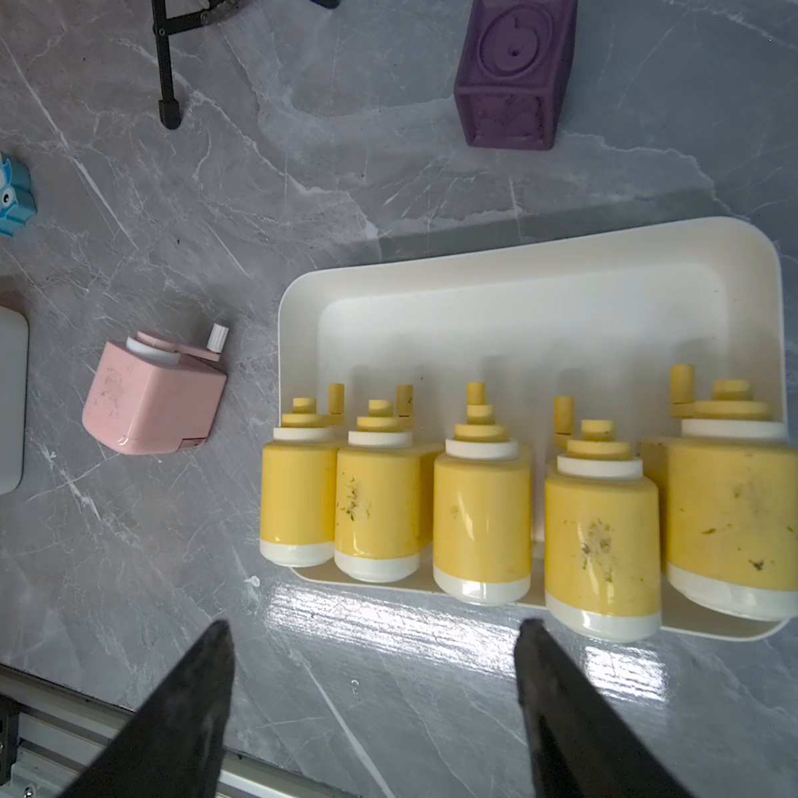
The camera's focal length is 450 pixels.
**Fingertips to the purple cube, what's the distance?
[A] 4.6 cm [B] 8.4 cm [C] 15.3 cm [D] 27.9 cm**
D

